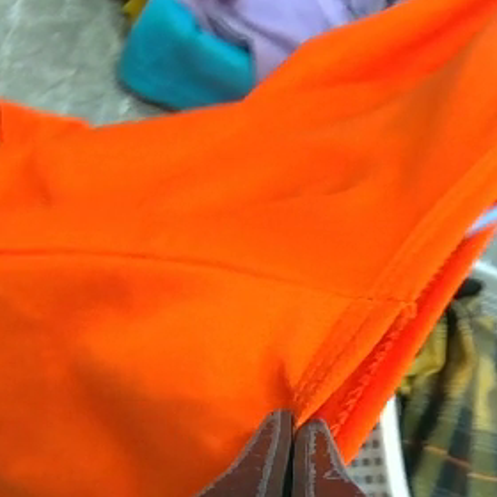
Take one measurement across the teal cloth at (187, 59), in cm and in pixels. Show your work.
Actual size ≈ 5.8 cm
Opposite edges: (156, 103), (209, 31)
Apparent size = √((209 − 156)² + (103 − 31)²) = 89 px
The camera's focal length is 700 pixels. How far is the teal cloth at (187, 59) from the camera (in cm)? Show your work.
Depth = focal length × actual size ÷ apparent size = 700 × 5.8 ÷ 89 = 45.6 cm
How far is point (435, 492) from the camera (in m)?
0.475
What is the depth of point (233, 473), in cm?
10.7
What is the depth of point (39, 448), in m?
0.214
